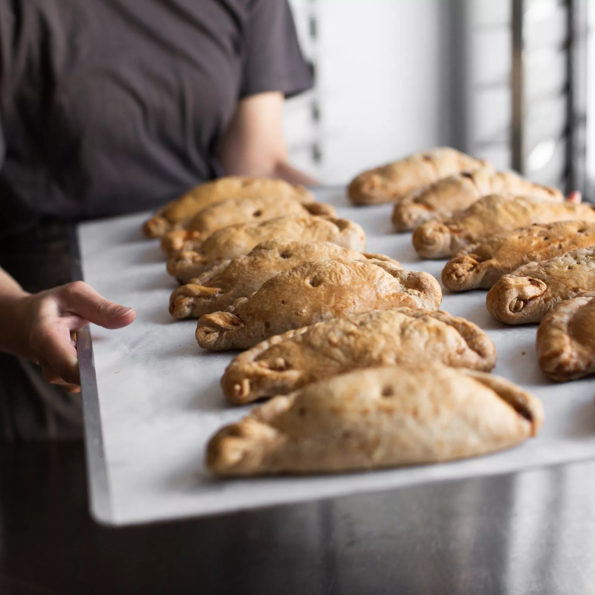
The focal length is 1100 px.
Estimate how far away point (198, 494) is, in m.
0.640
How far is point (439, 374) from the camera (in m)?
0.673
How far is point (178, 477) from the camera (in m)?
0.654
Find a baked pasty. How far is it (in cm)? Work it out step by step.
Position in the image: (377, 422)
Endpoints: (208, 445), (539, 400)
Size in pixels = √((539 − 208)² + (445 − 400)²) = 334 px
Real size ≈ 20.0 cm
Depth = focal length × real size / size in pixels = 1100 × 20.0 / 334 = 65.9 cm
